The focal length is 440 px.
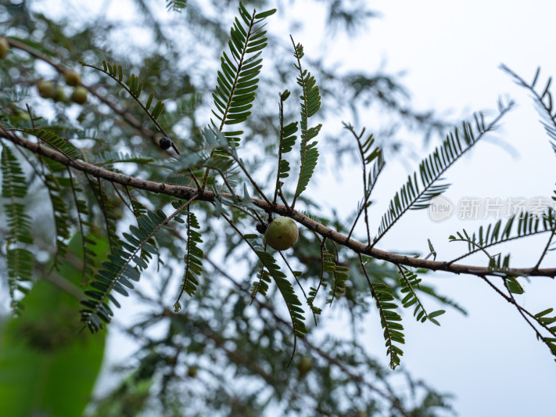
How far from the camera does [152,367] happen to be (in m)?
2.08

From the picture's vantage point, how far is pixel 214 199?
2.48 feet

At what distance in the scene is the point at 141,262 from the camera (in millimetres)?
745

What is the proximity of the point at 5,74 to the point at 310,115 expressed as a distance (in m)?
1.89

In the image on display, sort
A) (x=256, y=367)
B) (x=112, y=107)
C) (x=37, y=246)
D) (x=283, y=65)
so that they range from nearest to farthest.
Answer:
(x=112, y=107) < (x=256, y=367) < (x=283, y=65) < (x=37, y=246)

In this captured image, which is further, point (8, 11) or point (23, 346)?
point (23, 346)

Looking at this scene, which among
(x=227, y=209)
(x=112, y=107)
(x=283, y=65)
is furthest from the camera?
(x=283, y=65)

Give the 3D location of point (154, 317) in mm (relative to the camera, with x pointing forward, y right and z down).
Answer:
(2172, -602, 530)

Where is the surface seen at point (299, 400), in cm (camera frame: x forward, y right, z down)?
(240, 12, 104)

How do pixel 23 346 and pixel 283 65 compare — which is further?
pixel 23 346

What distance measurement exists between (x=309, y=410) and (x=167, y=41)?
2204mm

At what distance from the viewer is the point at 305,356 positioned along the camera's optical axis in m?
2.19

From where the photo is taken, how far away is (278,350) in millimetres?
2018

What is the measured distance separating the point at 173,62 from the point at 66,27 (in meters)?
0.73

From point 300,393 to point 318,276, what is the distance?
1051 millimetres

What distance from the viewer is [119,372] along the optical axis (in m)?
2.17

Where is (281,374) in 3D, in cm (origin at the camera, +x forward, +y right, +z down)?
(239, 2, 90)

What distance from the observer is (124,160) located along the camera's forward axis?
101 cm

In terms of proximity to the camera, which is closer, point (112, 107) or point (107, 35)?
point (112, 107)

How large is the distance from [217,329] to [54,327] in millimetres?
1108

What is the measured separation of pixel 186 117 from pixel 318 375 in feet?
4.93

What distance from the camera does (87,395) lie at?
3.24 metres

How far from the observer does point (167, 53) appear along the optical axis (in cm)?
262
